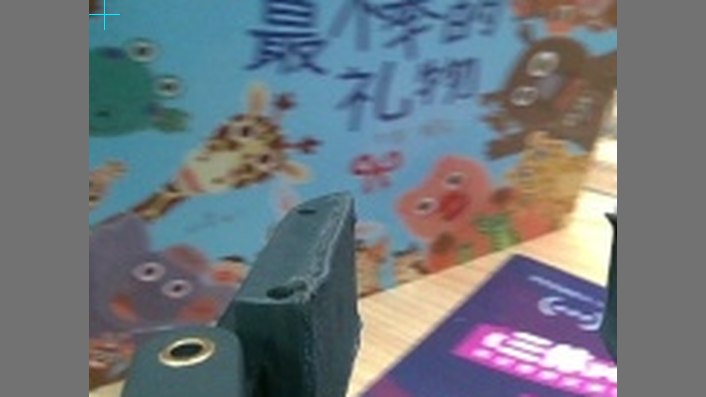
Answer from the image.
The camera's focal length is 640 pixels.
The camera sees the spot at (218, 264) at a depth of 0.267 m.
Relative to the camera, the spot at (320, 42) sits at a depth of 0.232 m.
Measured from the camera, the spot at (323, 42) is 0.233 m away.
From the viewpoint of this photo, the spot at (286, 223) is 0.098 m away.
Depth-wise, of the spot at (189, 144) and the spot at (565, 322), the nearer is the spot at (189, 144).
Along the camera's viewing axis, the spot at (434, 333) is 0.280 m out.
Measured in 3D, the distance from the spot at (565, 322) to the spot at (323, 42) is 0.161 m.
